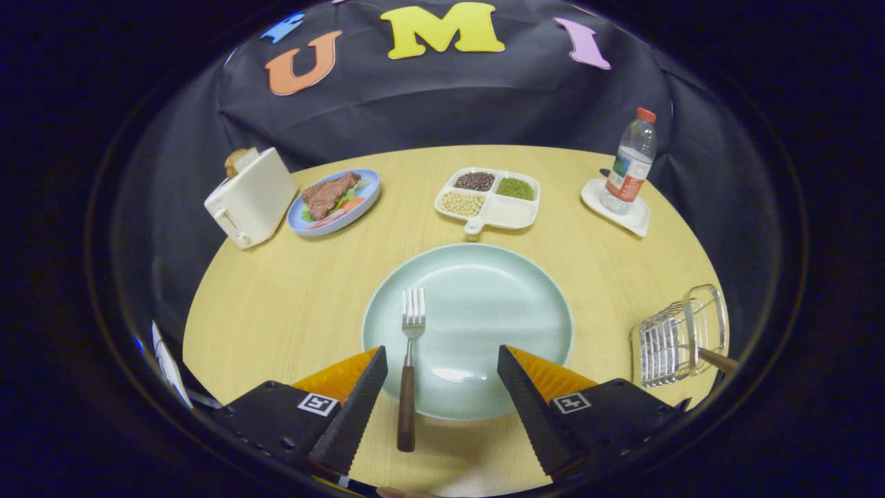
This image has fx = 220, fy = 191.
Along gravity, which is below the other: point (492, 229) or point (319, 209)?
point (492, 229)

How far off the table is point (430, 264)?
0.018 meters

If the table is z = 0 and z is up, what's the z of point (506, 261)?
0.019 meters

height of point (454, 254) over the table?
0.020 meters

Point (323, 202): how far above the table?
0.033 meters

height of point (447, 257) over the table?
0.018 meters

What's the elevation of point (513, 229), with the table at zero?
0.000 meters

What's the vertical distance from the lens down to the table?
0.216 meters

